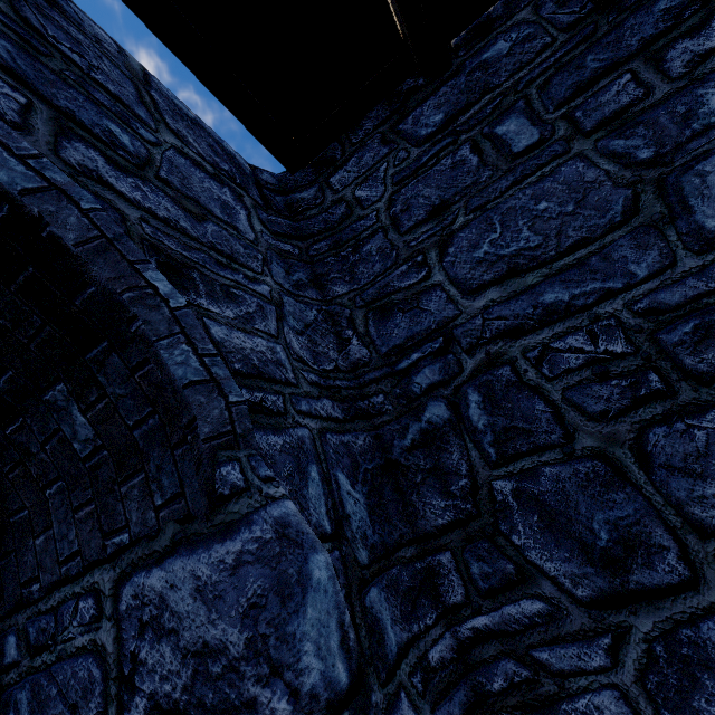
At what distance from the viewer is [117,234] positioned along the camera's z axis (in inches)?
57.4

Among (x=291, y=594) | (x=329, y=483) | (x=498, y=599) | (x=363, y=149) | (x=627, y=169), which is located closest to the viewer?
(x=291, y=594)

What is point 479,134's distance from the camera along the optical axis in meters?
2.86

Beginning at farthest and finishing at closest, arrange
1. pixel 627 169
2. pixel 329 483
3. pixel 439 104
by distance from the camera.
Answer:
pixel 439 104 → pixel 627 169 → pixel 329 483

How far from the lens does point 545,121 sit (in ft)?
8.63

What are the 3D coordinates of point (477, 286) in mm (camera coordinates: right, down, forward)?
(877, -518, 2611)

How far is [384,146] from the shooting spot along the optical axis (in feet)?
10.8

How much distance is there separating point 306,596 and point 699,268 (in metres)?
2.61

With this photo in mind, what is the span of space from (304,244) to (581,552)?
3.10 metres

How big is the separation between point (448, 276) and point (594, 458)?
1.54m

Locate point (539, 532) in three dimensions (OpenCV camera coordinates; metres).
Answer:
(1.08, 1.04, 2.13)

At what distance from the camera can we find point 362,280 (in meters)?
3.11

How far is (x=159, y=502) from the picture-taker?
1.35 meters

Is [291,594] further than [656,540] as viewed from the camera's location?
No

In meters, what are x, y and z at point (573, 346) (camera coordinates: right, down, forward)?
(1.36, -0.07, 2.24)

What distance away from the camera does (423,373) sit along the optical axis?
8.75 feet

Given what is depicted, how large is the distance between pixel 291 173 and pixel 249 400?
9.04ft

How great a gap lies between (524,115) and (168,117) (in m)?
2.64

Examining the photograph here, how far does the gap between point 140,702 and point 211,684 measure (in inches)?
14.0

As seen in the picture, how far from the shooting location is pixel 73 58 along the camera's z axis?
196cm

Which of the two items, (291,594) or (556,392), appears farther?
(556,392)

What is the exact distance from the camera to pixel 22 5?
1.83m

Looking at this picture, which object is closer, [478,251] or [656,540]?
[656,540]
